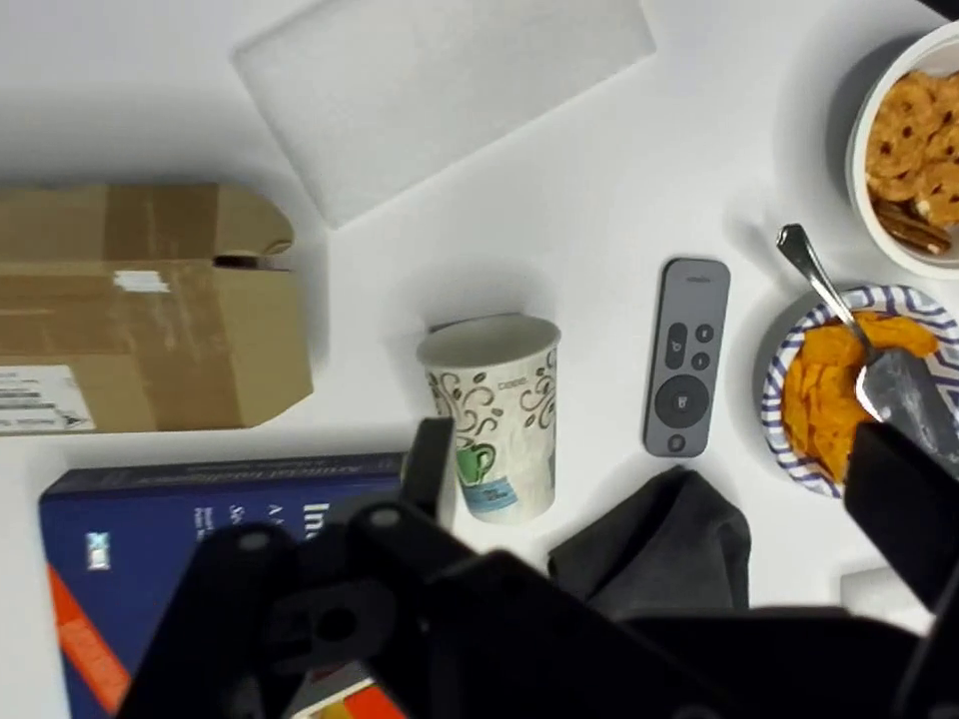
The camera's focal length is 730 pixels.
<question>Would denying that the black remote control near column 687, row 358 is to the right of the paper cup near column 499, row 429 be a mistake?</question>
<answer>Yes</answer>
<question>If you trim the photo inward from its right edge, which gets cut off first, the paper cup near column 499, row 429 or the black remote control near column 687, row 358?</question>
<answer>The black remote control</answer>
